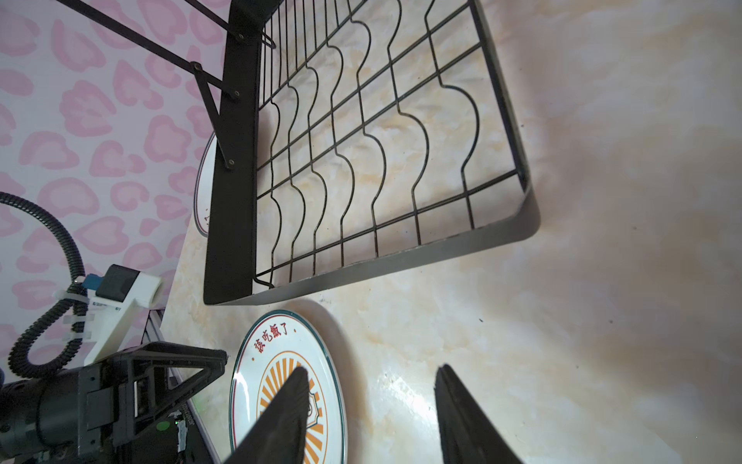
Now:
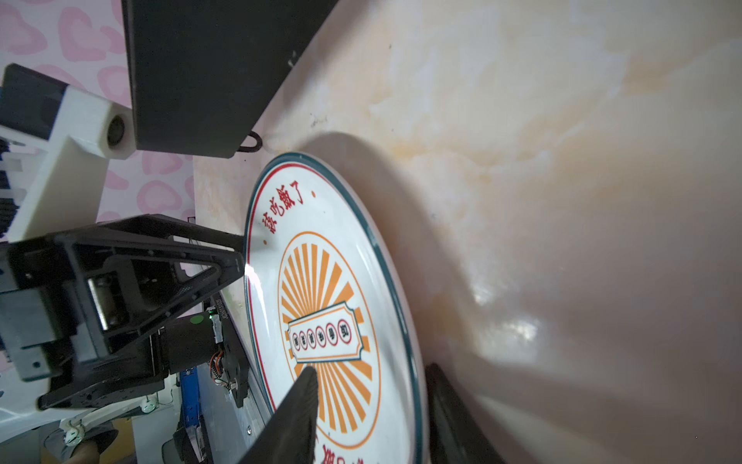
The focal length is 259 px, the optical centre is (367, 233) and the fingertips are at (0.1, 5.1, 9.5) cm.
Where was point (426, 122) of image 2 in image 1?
[383, 331]
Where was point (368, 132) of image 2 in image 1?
[355, 321]
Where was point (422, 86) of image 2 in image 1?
[383, 314]
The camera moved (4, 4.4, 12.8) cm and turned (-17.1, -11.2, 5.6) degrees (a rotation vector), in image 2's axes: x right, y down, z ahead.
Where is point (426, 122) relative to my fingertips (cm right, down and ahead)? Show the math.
In image 1: (383, 331)
Lens distortion: small, but non-square pixels can throw off triangulation
Depth by eye: about 9.4 cm
Right of the camera: about 2.1 cm
Down from the camera: about -3.7 cm
Offset = (right, down, depth) - fingertips = (2.1, -3.7, 9.4) - (0.1, 5.1, 9.5) = (2.0, -8.8, -0.1) cm
If I closed now, would that point be between the fingertips? no
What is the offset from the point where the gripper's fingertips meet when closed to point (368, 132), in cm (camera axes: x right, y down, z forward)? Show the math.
In image 1: (355, 321)
Lens distortion: small, but non-square pixels can throw off triangulation
Depth by eye: about 11.8 cm
Right of the camera: about 0.0 cm
Down from the camera: about -4.3 cm
Offset = (right, down, depth) - fingertips = (0.0, -4.3, 11.8) - (0.1, 5.1, 9.5) = (-0.1, -9.4, 2.3) cm
If I closed now, would that point be between the fingertips? no
